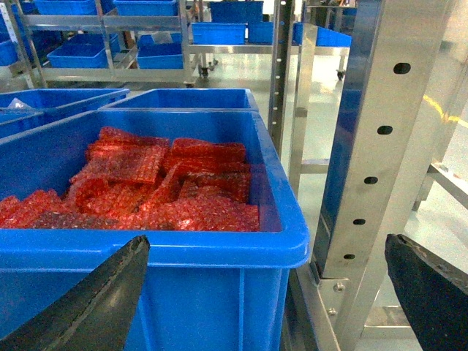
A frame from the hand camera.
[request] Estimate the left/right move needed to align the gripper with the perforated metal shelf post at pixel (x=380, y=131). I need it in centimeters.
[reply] right: 10.7 cm
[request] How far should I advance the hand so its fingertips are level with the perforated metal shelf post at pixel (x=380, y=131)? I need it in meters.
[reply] 0.157 m
